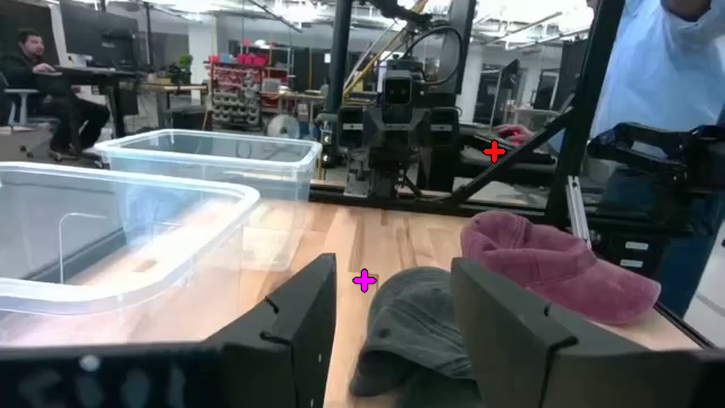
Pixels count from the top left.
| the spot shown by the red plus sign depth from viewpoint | 1173 millimeters. |
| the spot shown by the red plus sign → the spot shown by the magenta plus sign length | 810 millimeters. |
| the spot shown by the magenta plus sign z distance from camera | 540 millimeters. |
